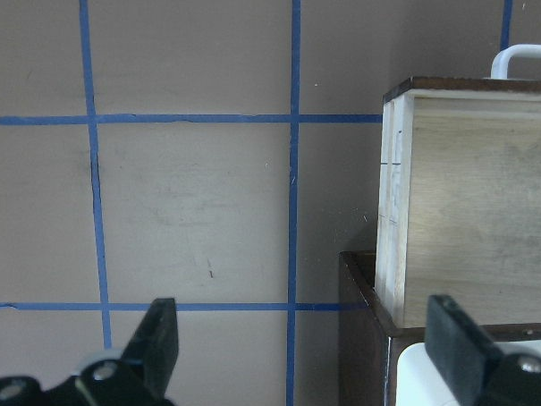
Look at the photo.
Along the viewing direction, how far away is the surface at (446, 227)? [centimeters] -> about 39 cm
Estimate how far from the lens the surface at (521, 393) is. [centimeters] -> about 9 cm
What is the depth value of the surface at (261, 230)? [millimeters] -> about 515 mm
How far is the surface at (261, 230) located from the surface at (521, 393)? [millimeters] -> about 434 mm
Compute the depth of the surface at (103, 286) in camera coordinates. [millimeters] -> about 528 mm
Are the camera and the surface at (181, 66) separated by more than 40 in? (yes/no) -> no
